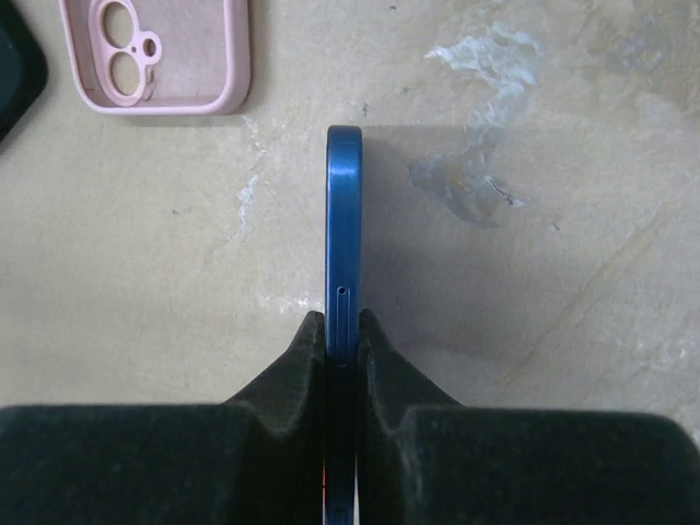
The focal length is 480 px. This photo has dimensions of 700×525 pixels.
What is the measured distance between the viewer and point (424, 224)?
0.530 ft

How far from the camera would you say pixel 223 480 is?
1.38 inches

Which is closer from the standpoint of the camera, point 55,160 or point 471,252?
point 471,252

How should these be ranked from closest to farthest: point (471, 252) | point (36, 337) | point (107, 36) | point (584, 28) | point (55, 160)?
1. point (584, 28)
2. point (471, 252)
3. point (107, 36)
4. point (55, 160)
5. point (36, 337)

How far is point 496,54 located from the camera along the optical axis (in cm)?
14.1

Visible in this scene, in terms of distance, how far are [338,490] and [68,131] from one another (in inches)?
7.57

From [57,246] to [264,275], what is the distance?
4.60 inches

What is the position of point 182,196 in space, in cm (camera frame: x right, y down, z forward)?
(-6.9, -2.7, 19.5)

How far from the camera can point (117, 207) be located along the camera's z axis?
21.0 centimetres

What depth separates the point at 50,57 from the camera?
202 millimetres

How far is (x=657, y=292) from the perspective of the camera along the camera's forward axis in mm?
141

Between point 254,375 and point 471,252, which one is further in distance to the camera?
point 254,375

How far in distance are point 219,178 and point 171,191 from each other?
0.083 feet

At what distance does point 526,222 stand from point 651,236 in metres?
0.04

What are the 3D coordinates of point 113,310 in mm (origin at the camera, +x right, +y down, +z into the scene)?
(-114, 23, 227)

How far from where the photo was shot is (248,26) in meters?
0.17

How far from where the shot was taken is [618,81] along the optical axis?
0.433 ft

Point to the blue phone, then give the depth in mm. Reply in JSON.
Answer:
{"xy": [345, 220], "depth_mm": 100}
